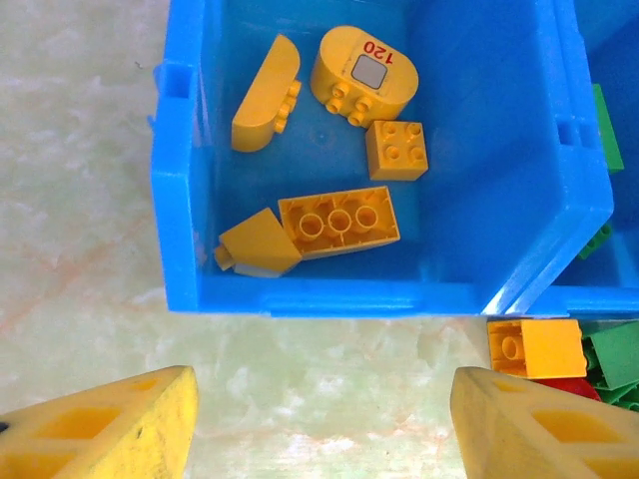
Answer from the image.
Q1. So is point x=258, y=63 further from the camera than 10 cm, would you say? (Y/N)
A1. Y

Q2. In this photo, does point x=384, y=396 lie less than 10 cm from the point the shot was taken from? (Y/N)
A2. N

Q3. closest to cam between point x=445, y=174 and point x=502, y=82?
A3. point x=502, y=82

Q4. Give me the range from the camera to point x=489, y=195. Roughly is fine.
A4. ~18 cm

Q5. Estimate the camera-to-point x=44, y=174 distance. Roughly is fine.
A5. ~21 cm

